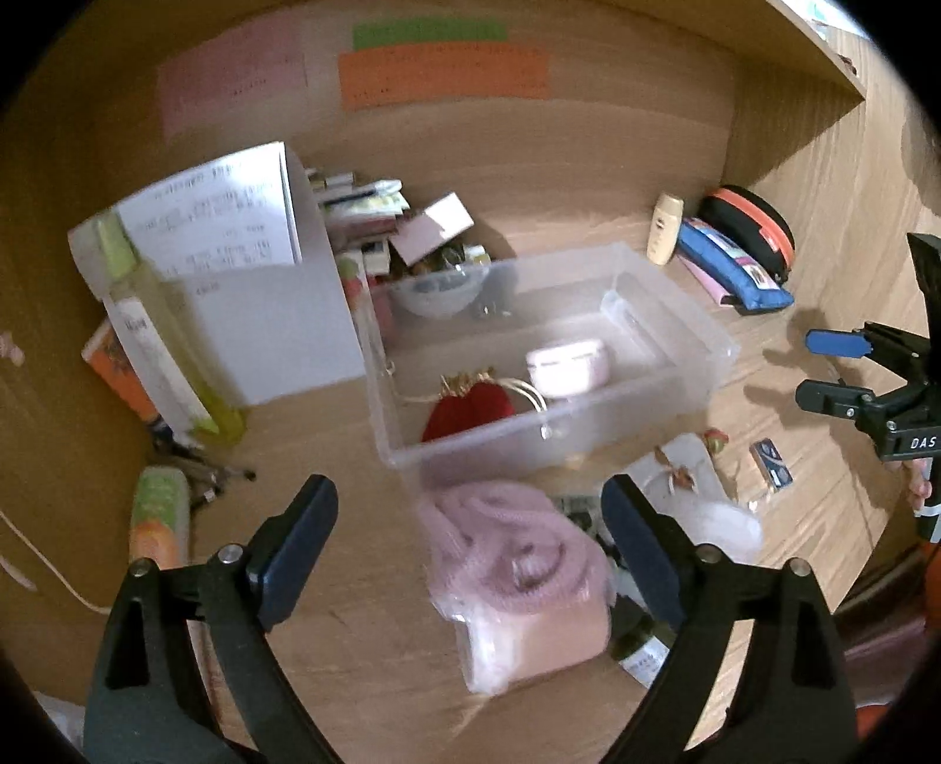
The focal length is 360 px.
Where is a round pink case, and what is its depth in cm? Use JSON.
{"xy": [568, 367], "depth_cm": 23.7}
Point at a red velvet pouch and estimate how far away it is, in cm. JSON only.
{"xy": [471, 408], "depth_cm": 25.1}
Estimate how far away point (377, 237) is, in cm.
25.6
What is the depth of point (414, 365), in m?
0.315
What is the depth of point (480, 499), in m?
0.188
